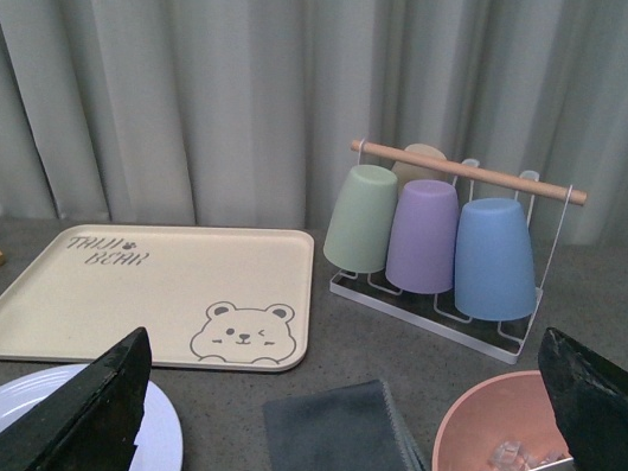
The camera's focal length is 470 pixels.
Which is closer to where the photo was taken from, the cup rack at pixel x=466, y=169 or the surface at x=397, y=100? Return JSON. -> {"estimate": "cup rack at pixel x=466, y=169"}
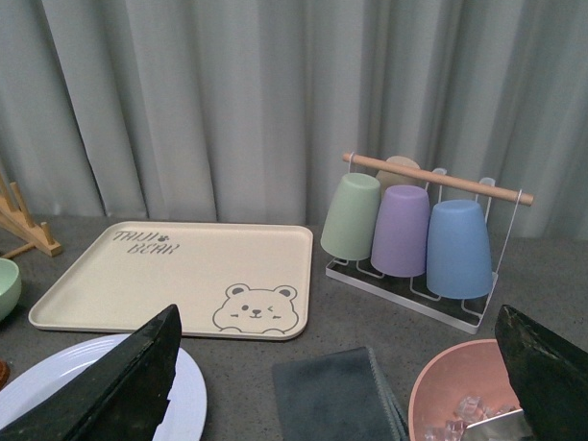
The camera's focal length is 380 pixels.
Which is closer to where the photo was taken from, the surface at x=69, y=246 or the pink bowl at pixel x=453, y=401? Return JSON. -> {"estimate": "pink bowl at pixel x=453, y=401"}
